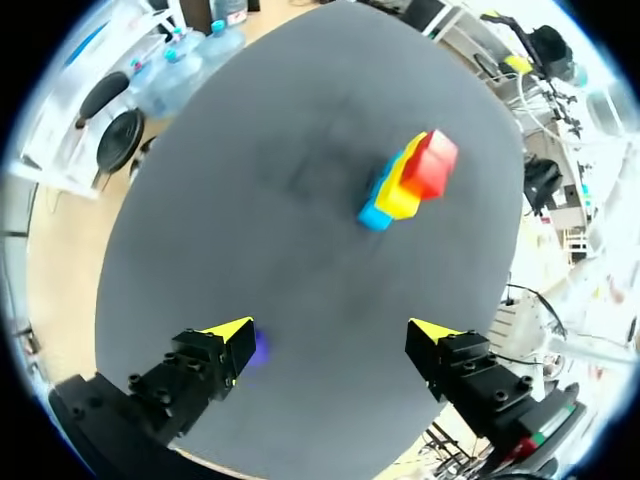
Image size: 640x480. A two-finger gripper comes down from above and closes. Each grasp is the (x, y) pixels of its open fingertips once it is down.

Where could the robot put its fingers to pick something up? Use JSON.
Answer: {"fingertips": [[392, 150], [439, 198]]}

